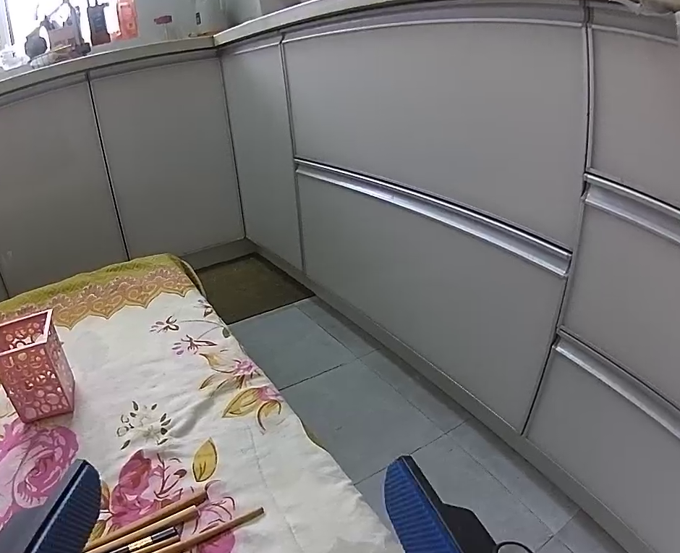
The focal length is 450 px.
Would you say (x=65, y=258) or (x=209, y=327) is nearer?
(x=209, y=327)

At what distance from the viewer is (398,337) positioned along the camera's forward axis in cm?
92.9

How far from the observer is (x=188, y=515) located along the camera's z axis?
0.998 ft

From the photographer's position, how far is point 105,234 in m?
1.211

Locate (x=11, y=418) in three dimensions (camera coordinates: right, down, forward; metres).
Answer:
(-0.381, 0.157, 0.400)

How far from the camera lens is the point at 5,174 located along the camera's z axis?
37.97 inches

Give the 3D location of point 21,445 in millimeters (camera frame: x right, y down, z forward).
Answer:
(-336, 173, 361)

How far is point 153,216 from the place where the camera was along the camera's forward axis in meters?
1.286

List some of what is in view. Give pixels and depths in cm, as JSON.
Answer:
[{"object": "holder", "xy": [30, 374], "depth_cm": 37.8}, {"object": "tiled floor strip", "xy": [346, 380], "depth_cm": 95.4}]

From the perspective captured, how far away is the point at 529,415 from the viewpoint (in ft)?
2.167

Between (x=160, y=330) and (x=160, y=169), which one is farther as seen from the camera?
(x=160, y=169)

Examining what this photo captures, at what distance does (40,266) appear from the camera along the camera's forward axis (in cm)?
110.9

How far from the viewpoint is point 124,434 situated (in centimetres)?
38.9

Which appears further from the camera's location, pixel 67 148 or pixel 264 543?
pixel 67 148

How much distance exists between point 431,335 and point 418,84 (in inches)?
17.78

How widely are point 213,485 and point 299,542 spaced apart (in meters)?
0.096

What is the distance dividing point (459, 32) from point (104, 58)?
0.965 metres

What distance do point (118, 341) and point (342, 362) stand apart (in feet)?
1.877
